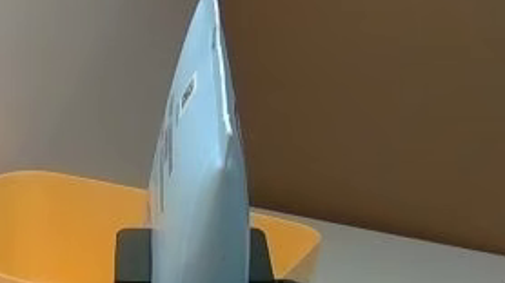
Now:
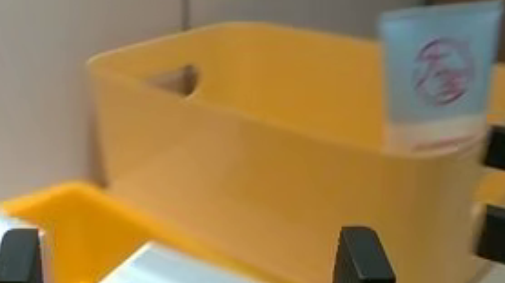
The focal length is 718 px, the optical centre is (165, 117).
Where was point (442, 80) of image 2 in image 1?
hidden
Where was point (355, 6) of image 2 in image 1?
[140, 146]
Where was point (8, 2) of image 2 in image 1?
out of view
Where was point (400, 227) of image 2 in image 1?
out of view
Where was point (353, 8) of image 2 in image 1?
[138, 148]
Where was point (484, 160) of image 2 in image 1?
out of view
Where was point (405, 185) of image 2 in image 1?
out of view
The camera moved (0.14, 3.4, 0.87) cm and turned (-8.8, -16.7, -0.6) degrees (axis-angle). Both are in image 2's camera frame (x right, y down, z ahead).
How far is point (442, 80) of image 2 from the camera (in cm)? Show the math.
Match in image 1: hidden, so can't triangulate
Estimated depth ≈ 41.4 cm
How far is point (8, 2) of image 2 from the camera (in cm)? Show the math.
Match in image 1: out of view, so can't triangulate
Estimated depth ≈ 50.5 cm
